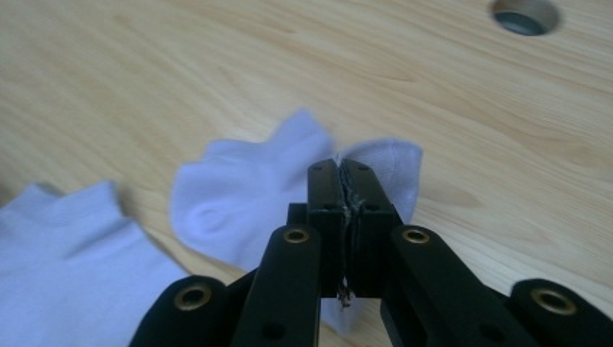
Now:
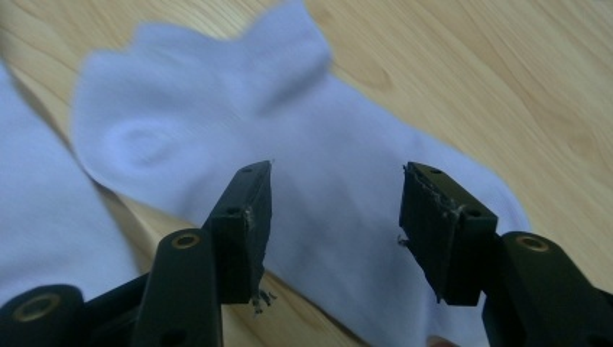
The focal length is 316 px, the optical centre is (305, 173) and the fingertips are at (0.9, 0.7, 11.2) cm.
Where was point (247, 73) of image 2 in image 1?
[273, 162]
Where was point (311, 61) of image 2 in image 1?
[317, 149]
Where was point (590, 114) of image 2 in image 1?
[581, 128]
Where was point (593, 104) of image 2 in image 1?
[581, 119]
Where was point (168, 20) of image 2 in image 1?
[225, 137]
